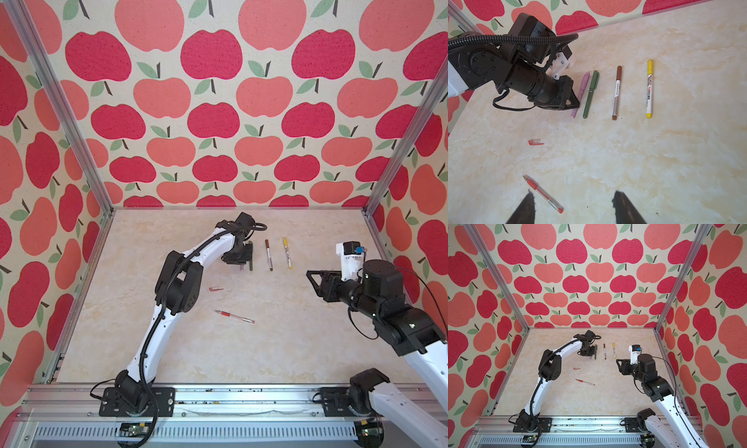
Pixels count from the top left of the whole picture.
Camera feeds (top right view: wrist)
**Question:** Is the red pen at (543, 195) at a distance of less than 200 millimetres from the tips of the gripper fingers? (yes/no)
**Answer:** no

